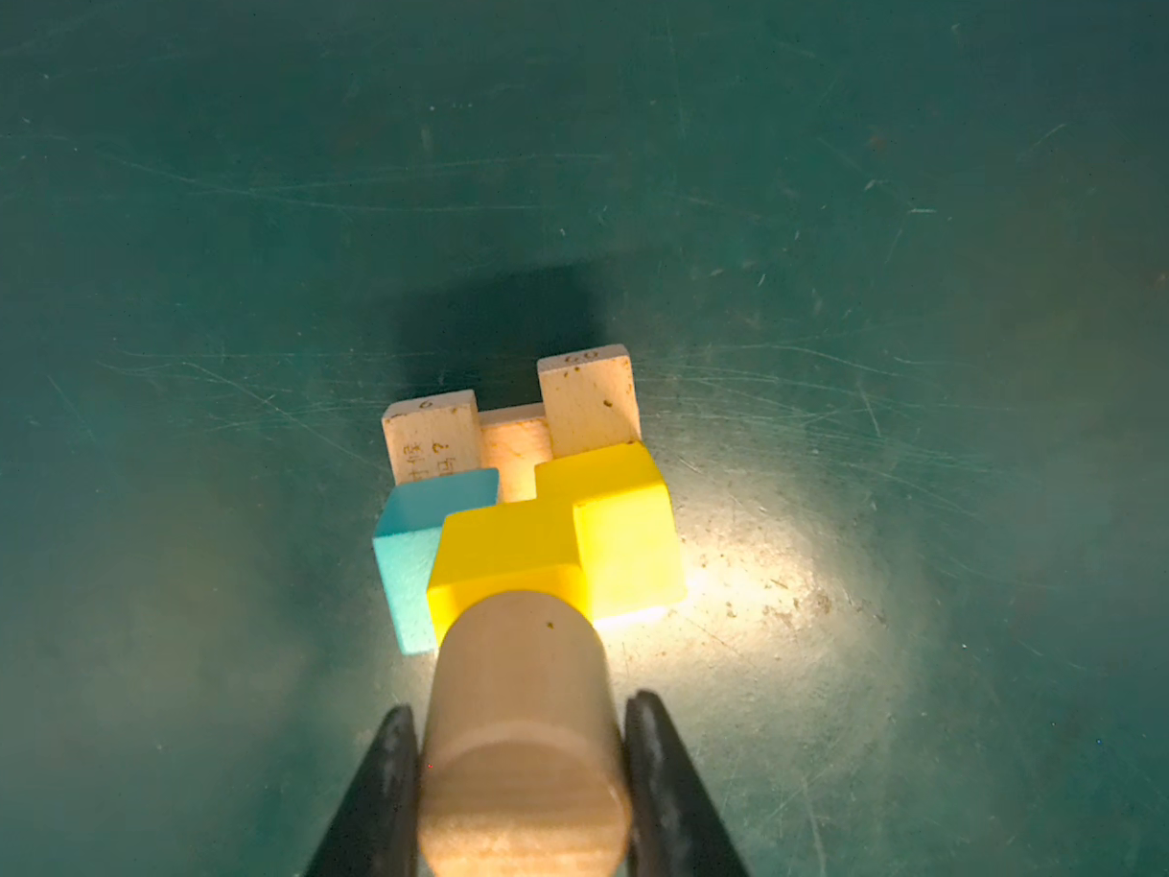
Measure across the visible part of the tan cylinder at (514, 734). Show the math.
True size ≈ 2.6 cm
Endpoints: (425, 734), (619, 734)
Size in the image = 619 − 425 = 194 px
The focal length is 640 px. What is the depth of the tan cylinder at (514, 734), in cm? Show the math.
Depth = focal length × true size / size in the image = 640 × 2.6 / 194 = 8.6 cm
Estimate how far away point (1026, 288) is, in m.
0.20
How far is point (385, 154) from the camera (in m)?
0.19
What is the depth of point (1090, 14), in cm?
17.8
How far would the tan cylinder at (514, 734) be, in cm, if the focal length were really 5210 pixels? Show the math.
Depth = focal length × true size / size in the image = 5210 × 2.6 / 194 = 69.8 cm
